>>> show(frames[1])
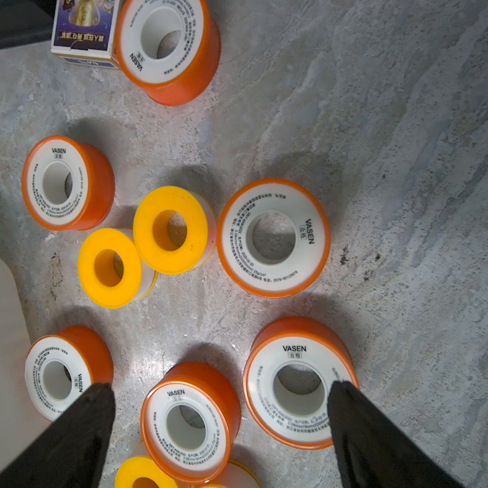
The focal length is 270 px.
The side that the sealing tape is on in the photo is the left.
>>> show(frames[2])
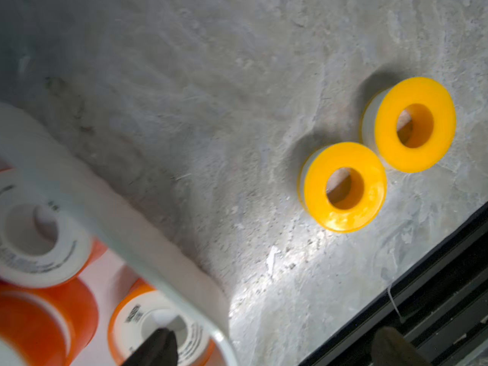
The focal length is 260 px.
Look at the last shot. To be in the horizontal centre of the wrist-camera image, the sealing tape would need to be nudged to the right.
